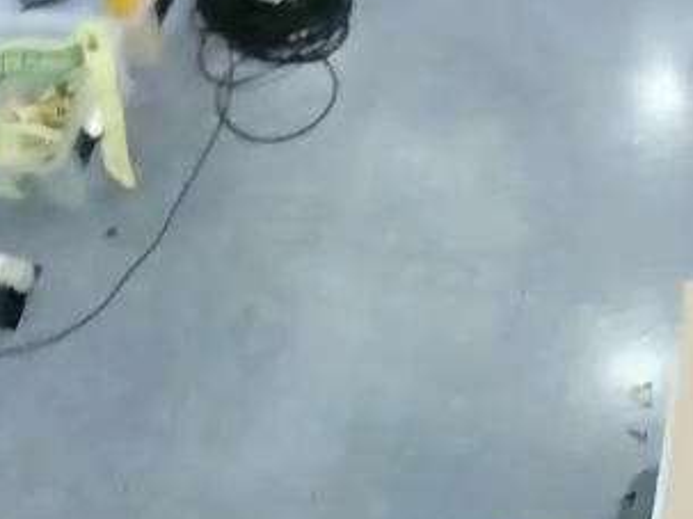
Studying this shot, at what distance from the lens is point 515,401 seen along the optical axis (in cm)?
132.6

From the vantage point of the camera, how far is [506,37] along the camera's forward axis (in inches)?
66.96

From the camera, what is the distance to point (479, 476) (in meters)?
1.271

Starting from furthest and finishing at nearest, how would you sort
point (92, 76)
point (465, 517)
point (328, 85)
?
point (328, 85) > point (92, 76) > point (465, 517)

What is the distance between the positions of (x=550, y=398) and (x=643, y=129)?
60.0 centimetres

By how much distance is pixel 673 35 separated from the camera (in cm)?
168.3

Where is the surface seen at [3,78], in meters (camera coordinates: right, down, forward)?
(-0.615, -0.345, 1.409)

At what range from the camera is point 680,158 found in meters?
1.528

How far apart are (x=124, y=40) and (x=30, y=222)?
42.7 centimetres

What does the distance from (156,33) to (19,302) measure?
0.656 metres

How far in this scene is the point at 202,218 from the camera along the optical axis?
1547 mm

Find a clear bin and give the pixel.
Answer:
[10,99]

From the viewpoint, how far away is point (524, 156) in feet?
5.083

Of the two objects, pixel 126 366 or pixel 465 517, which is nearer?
pixel 465 517

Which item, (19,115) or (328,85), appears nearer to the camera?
(19,115)

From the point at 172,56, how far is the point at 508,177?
772mm

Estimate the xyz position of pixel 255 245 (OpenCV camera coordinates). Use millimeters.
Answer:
(-165, -26, 1507)

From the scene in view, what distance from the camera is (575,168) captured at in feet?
5.024
